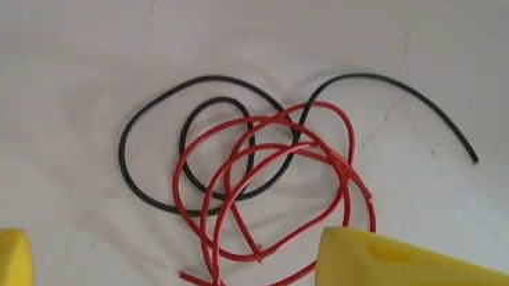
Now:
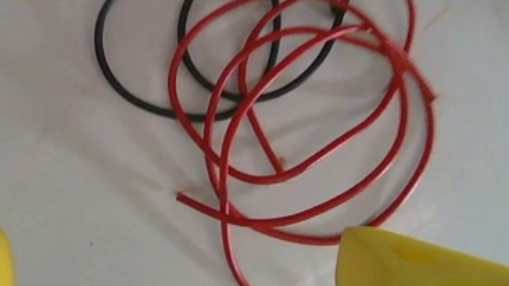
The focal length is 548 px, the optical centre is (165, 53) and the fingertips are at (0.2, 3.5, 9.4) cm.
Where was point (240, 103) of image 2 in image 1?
[226, 200]
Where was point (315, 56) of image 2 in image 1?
[280, 165]
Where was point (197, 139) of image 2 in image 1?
[195, 228]
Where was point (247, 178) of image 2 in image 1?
[232, 257]
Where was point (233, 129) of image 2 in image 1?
[221, 219]
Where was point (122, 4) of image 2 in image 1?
[139, 128]
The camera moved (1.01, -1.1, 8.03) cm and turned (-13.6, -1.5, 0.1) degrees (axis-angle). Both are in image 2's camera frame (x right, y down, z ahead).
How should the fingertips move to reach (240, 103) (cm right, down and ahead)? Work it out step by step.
In image 1: (226, 200)
Lens distortion: small
Corrected for the turn = (226, 200) rotated by (13.6, 1.5, -0.1) degrees = (238, 67)
Disparity in y = 67 - 103 = -36 px
Pixels from centre = 67 - 53 = 14 px
Depth = (focal length × move down - pixels from centre × move ahead) / disparity = (548 × (-1.1) - 14 × 8.03) / (-36) = (-602.8 - 112.42) / (-36) = -715.22 / (-36) = 19.9 cm
Right of the camera = (x - centre x) × depth / focal length = (240 - 165) × 19.9 / 548 = 2.7 cm
Down from the camera = (y - centre y) × depth / focal length = (103 - 53) × 19.9 / 548 = 1.8 cm
From the fingertips = (right, down, depth) - fingertips = (2.7, 1.8, 19.9) - (0.2, 3.5, 9.4) = (2.5, -1.7, 10.5) cm
Would closing now pinch that exact spot? no
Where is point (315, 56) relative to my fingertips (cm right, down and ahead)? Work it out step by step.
In image 1: (280, 165)
Lens distortion: small, but the point shifts too little to triangulate reliably
Depth by eye ≈ 22.4 cm
Right of the camera = (x - centre x) × depth / focal length = (315 - 165) × 22.4 / 548 = 6.1 cm
Down from the camera = (y - centre y) × depth / focal length = (56 - 53) × 22.4 / 548 = 0.1 cm
From the fingertips = (right, down, depth) - fingertips = (6.1, 0.1, 22.4) - (0.2, 3.5, 9.4) = (5.9, -3.4, 13.0) cm
Would closing now pinch that exact spot? no
